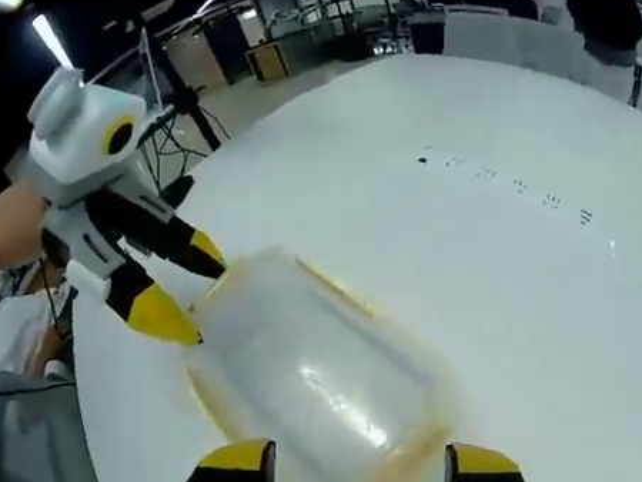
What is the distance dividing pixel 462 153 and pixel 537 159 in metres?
0.102

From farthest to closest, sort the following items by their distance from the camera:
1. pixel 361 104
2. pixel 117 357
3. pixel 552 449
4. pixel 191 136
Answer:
1. pixel 191 136
2. pixel 361 104
3. pixel 117 357
4. pixel 552 449

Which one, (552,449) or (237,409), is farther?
(237,409)

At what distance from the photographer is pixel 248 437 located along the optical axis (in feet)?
0.659

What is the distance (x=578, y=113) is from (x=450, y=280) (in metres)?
0.479

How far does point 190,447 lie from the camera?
8.24 inches

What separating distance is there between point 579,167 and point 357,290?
0.336m

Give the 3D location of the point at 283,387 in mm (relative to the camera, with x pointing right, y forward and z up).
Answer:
(-33, 223, -117)

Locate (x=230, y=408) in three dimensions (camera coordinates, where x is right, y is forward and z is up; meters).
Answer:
(-0.084, 0.224, -0.141)

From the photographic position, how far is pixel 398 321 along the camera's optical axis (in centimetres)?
22.8

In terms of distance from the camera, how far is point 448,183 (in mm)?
321

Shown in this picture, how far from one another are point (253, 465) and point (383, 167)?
14.40 inches

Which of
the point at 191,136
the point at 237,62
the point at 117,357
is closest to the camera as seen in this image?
the point at 117,357

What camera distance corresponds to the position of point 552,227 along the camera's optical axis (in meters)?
0.234

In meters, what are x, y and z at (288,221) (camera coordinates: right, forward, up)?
(-0.039, 0.367, 0.024)

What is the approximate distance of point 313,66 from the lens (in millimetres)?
4128

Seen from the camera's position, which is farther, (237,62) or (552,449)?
(237,62)

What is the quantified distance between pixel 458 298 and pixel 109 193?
0.946 feet

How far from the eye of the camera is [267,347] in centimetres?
25.5

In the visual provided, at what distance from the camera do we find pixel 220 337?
0.282m

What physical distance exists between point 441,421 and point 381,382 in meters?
0.053

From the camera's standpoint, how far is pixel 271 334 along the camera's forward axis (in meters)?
0.263

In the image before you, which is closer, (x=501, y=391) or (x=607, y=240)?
(x=501, y=391)
